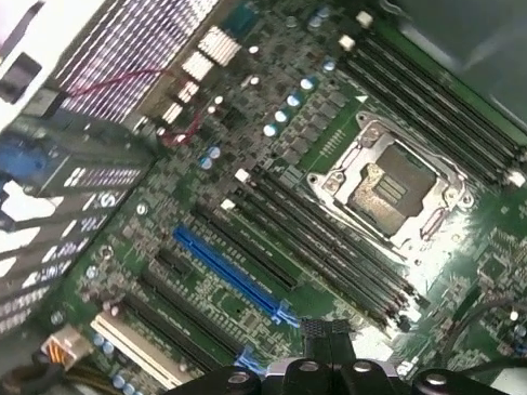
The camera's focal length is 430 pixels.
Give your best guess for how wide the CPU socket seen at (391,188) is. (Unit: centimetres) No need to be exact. 8 centimetres
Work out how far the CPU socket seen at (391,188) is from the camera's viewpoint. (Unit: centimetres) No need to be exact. 30 centimetres
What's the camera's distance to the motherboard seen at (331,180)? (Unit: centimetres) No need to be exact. 30 centimetres
